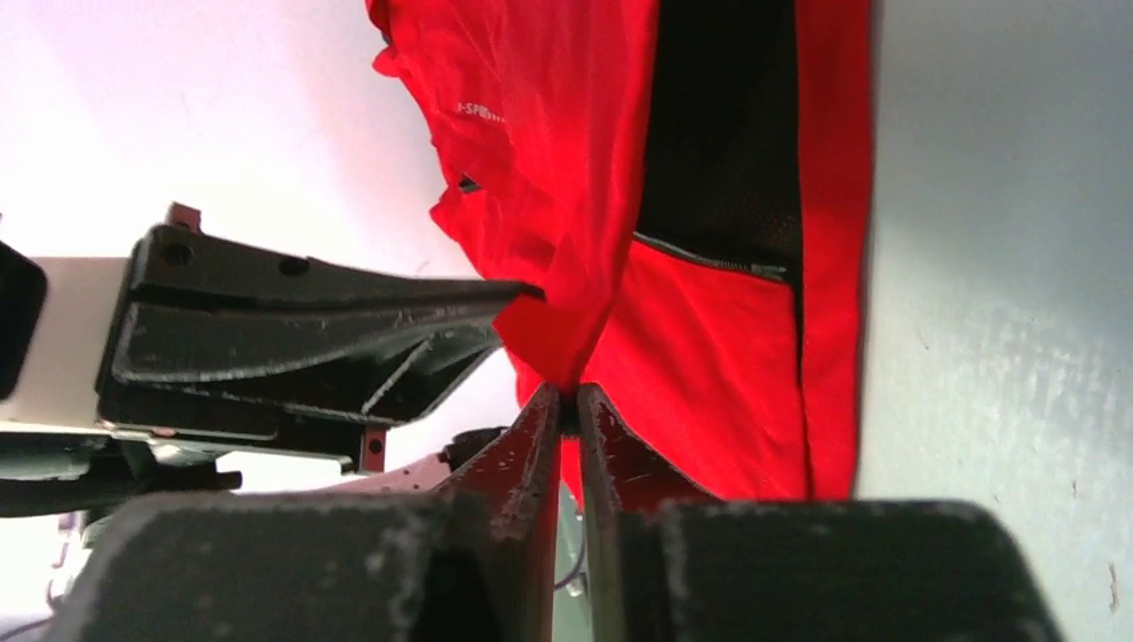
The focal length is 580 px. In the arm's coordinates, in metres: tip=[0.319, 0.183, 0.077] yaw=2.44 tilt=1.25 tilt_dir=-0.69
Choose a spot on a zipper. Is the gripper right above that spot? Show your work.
Zipper: at (772, 273)
Going straight down, the gripper lands at: (791, 325)
Gap right in the picture ≈ -0.014 m
Gap up in the picture ≈ 0.008 m
Picture right, in the arm's axes = (cos(yaw), sin(yaw)) = (cos(2.44), sin(2.44)) = (-0.764, 0.645)
Picture up, in the arm's axes = (-sin(yaw), cos(yaw)) = (-0.645, -0.764)
Move = gap right × picture right + gap up × picture up = -0.014 × (-0.764, 0.645) + 0.008 × (-0.645, -0.764) = (0.006, -0.015) m
Target = tip + move = (0.319, 0.183) + (0.006, -0.015) = (0.325, 0.168) m
Length of the move = √(0.006² + (-0.015)²) = 0.016 m
Lined up (within 0.02 m)? 0.016 < 0.02, so yes
